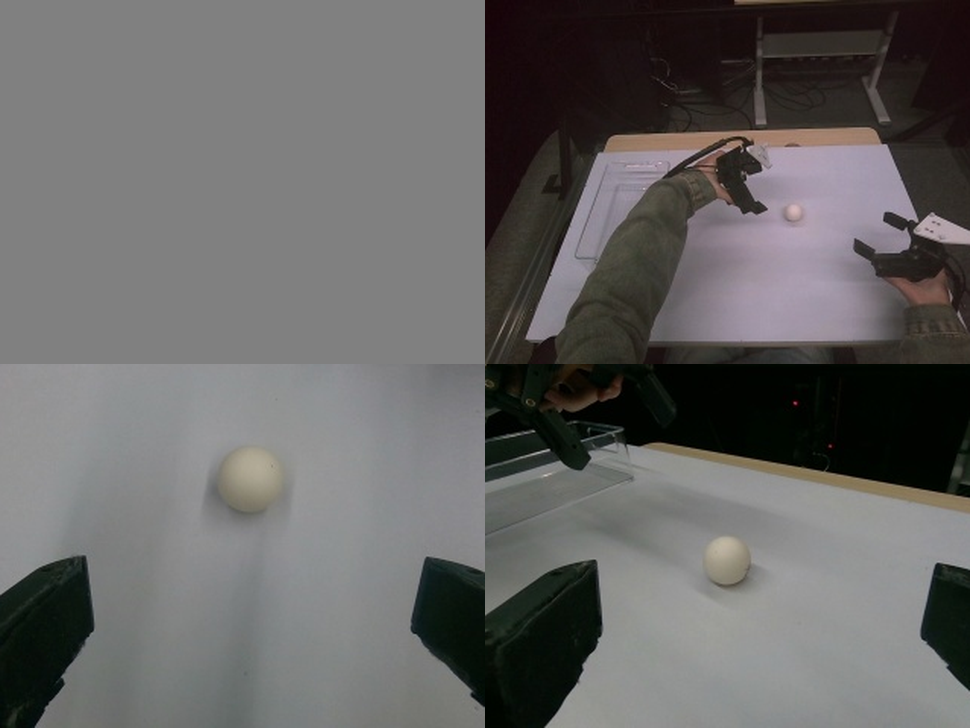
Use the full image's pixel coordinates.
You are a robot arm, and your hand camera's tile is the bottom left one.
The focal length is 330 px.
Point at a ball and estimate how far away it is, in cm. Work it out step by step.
Position in the image: (250, 478)
Edges: (220, 464), (281, 495)
Apparent size = √((281 - 220)² + (495 - 464)²) = 68 px
True size ≈ 4.1 cm
Depth = focal length × true size / apparent size = 330 × 4.1 / 68 = 19.9 cm
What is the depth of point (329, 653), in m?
0.195
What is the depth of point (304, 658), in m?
0.196
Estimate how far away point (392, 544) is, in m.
0.206
